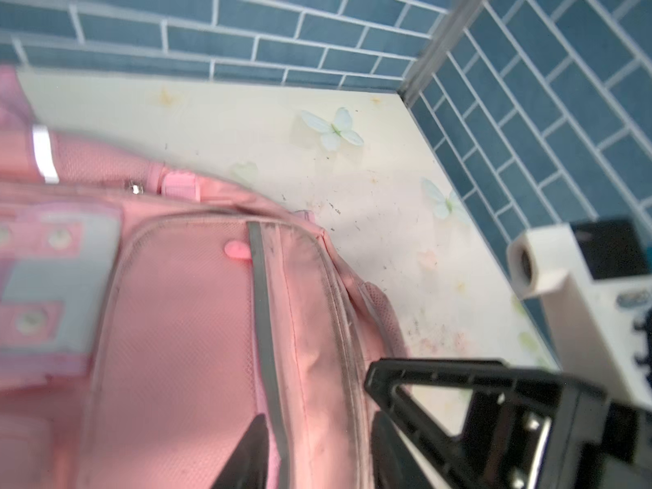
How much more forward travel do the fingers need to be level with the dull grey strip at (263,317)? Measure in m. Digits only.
0.102
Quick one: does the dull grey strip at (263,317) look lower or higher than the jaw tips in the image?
higher
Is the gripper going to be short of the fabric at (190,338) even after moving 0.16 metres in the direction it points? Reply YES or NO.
NO
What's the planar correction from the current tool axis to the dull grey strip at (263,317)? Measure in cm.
left: 3.7 / down: 3.3
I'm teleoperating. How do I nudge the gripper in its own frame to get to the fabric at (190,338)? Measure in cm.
left: 8.2 / down: 3.4 / forward: 8.3
